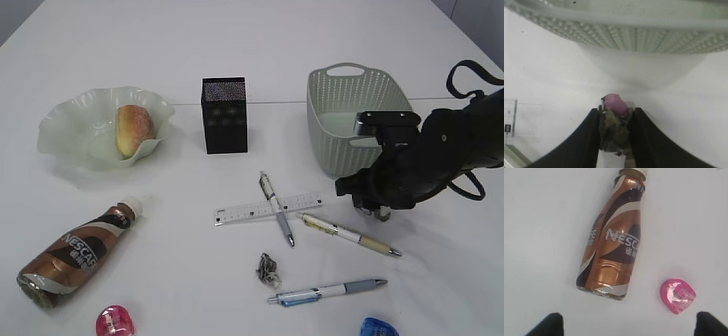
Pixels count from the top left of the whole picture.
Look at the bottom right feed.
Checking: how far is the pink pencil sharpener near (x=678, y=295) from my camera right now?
13.4 in or so.
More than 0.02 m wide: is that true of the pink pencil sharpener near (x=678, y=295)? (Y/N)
Y.
